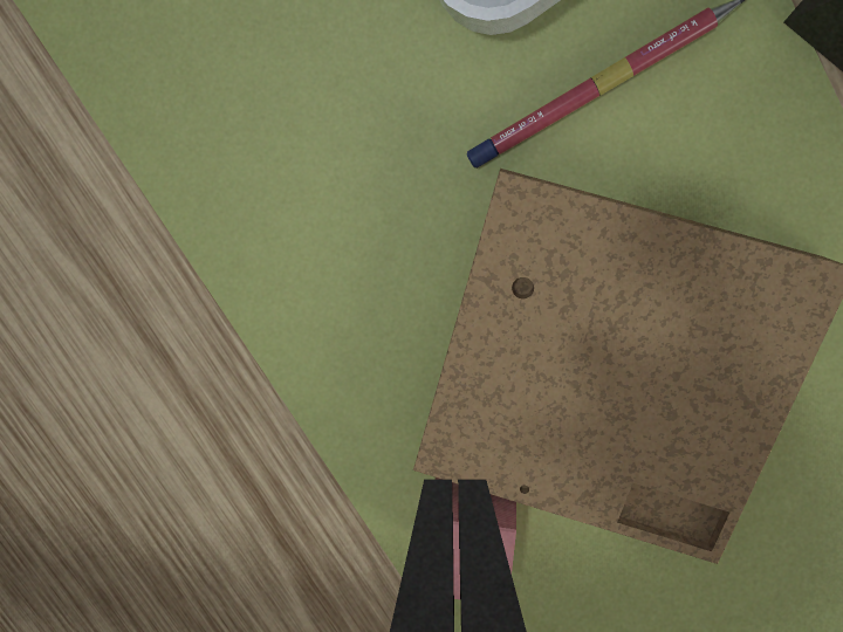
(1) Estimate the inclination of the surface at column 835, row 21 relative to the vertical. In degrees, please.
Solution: 0
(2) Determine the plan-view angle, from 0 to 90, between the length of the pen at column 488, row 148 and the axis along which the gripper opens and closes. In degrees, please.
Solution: 29
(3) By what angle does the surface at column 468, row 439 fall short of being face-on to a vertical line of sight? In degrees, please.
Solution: 0
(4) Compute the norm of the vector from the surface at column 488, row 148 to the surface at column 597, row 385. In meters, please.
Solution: 0.120
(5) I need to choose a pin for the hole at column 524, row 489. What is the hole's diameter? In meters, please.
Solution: 0.005
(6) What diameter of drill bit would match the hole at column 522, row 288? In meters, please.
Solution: 0.010
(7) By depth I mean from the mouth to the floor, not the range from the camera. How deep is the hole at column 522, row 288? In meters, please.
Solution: 0.009
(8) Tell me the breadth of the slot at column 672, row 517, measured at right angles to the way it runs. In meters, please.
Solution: 0.023
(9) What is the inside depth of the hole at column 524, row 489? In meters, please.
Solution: 0.005
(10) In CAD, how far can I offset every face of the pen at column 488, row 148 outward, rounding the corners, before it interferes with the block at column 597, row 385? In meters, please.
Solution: 0.006
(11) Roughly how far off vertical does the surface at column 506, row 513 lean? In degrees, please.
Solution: 0
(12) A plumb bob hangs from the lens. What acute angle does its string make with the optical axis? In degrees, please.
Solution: 17
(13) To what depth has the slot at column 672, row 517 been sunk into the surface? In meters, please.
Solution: 0.007
